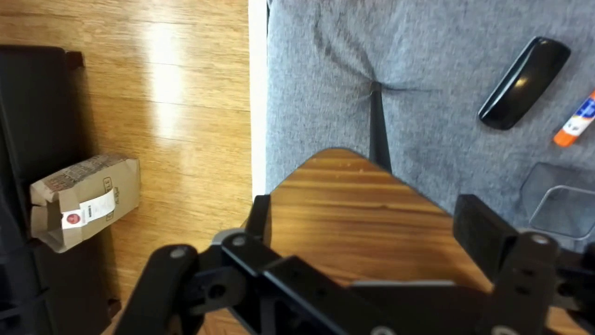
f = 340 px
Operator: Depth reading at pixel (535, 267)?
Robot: 94 mm.
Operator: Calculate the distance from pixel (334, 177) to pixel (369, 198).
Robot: 25 mm.
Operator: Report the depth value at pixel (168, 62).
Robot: 1178 mm.
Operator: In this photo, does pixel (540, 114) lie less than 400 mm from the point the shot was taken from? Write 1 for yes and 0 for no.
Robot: 0
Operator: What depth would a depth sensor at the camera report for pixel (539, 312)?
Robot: 76 mm.
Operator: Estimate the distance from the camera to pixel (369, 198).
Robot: 210 mm.
